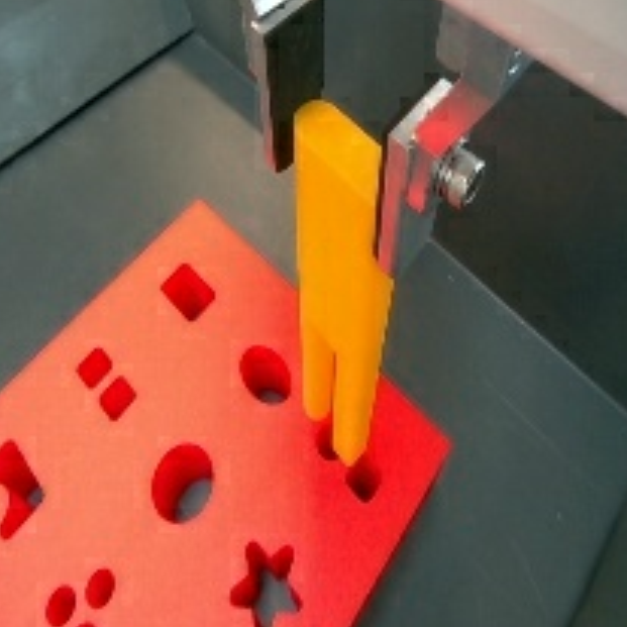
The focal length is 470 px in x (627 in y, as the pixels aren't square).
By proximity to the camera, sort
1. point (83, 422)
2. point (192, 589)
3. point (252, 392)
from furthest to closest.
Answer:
1. point (252, 392)
2. point (83, 422)
3. point (192, 589)

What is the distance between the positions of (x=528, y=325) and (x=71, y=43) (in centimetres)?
48.7

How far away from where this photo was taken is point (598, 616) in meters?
0.274

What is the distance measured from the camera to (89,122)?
0.482 metres

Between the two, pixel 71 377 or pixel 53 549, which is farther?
pixel 71 377

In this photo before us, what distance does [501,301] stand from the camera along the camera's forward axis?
1.271ft

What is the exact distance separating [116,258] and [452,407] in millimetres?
293

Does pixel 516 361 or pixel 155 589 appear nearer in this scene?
pixel 155 589

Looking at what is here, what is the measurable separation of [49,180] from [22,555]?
285 mm

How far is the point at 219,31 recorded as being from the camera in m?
0.509

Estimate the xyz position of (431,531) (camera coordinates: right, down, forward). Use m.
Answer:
(0.078, 0.108, 0.315)

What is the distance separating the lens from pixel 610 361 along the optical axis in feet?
1.121

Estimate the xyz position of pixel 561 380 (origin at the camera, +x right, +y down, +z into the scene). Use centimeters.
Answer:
(18.9, 3.8, 35.8)

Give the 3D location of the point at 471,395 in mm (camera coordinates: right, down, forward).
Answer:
(118, 46, 354)

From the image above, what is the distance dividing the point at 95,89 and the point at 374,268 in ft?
1.497

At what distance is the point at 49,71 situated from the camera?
0.472 metres

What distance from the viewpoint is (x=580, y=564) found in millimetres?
304

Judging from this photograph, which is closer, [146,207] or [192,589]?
[192,589]

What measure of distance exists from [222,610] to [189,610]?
0.058 ft

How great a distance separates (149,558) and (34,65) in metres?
0.400

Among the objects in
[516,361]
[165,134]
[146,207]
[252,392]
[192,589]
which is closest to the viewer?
[192,589]

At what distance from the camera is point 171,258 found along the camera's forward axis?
346 mm

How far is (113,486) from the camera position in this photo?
0.279m
